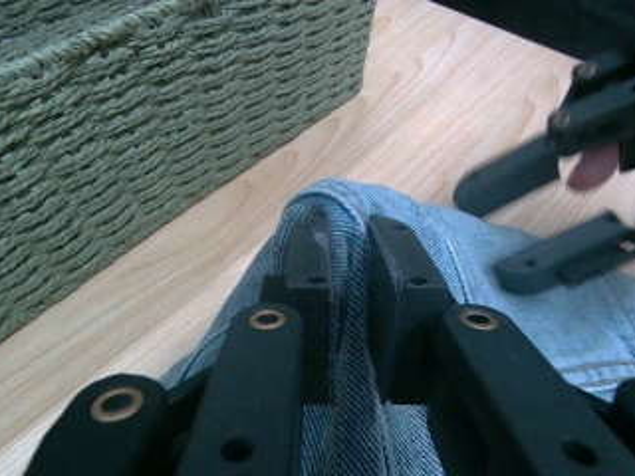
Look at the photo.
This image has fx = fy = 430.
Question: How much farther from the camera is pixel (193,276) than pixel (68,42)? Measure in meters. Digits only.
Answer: 0.082

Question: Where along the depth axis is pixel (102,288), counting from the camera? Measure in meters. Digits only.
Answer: 0.230

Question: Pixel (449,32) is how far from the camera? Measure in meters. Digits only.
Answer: 0.414

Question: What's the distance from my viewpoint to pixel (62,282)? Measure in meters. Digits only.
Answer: 0.217

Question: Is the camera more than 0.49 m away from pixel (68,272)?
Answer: no

